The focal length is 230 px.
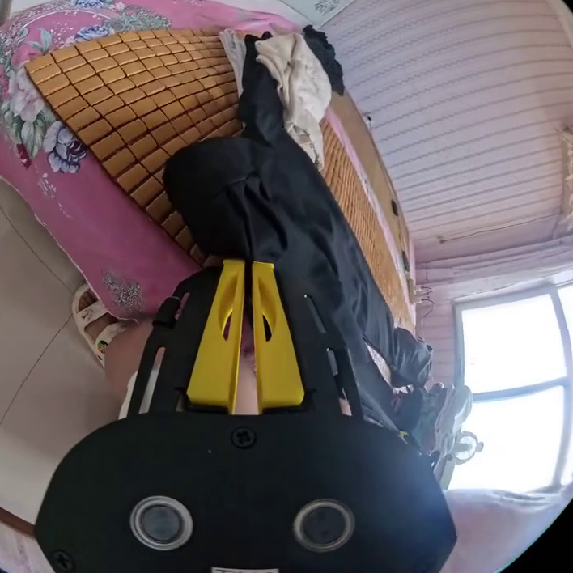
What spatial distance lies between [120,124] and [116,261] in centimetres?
17.8

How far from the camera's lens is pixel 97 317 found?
19.20 inches

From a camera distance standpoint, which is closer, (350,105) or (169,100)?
(169,100)

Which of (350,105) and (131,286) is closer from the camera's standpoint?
(131,286)

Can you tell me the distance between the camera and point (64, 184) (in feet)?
0.525

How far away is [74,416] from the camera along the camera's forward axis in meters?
0.433

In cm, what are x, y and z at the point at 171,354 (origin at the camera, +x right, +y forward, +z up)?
(-3.8, 7.0, -2.4)

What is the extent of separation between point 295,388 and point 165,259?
240 millimetres

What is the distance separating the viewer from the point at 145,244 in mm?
230

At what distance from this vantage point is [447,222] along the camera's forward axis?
206.5 cm

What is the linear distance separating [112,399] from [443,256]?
10.431ft

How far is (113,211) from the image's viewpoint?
0.200m

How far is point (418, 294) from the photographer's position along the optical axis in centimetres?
172.7

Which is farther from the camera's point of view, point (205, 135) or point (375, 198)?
point (375, 198)

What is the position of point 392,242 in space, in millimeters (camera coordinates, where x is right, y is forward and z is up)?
(680, 1357, 261)

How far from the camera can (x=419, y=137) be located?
4.946ft

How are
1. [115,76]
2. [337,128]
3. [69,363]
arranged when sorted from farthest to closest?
[337,128], [69,363], [115,76]

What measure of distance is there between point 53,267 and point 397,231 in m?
1.955

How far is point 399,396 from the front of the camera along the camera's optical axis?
1.043m

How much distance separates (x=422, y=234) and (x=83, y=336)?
285.9 cm

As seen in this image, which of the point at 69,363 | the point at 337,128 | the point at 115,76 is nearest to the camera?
the point at 115,76

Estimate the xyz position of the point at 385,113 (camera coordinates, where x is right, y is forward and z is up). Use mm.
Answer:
(872, 1445, 1360)

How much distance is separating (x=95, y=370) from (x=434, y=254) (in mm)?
3124
